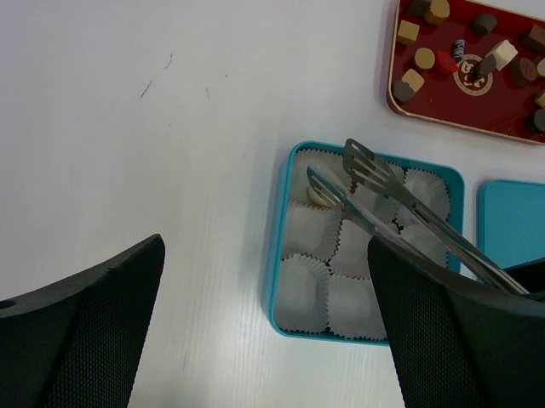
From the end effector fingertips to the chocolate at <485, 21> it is 447 millimetres.
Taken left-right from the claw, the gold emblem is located 259 millimetres right.
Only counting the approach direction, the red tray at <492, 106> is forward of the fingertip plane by 276 millimetres.
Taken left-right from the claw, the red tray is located 280 millimetres right.
